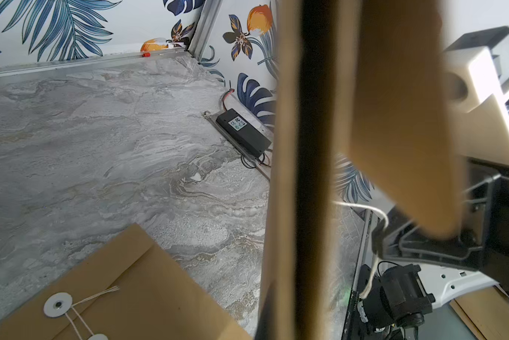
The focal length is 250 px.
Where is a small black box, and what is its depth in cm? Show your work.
Location: (230, 120)
Endpoints: (221, 113), (264, 150)
Size in pixels = √((264 - 221)² + (150 - 113)²) = 57 px
Actual size ≈ 13.9 cm
Depth = focal length · actual size / size in pixels = 250 · 13.9 / 57 = 61.0 cm
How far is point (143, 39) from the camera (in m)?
0.656
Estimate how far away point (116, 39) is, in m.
0.585
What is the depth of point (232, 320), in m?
0.380
